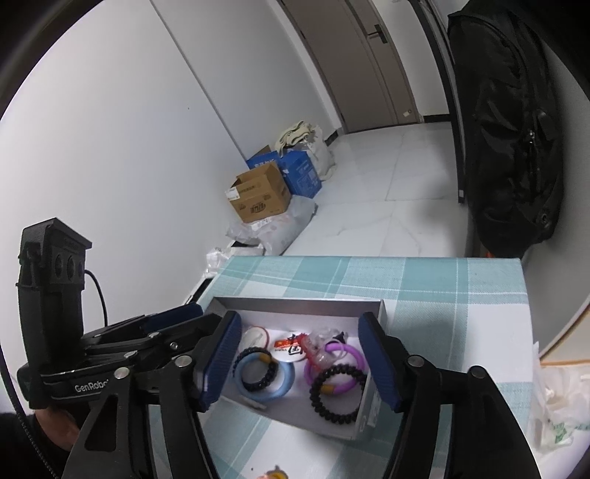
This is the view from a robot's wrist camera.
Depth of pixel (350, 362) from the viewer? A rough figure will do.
175 millimetres
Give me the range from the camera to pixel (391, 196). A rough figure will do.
1070 millimetres
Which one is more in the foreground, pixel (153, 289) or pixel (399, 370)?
pixel (399, 370)
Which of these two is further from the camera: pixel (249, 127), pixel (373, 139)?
pixel (373, 139)
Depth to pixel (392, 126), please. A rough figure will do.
1880 millimetres
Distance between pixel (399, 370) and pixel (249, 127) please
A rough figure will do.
1507 millimetres
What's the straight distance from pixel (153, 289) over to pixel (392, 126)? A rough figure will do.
2380 millimetres
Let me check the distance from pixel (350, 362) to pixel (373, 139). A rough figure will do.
2030 millimetres
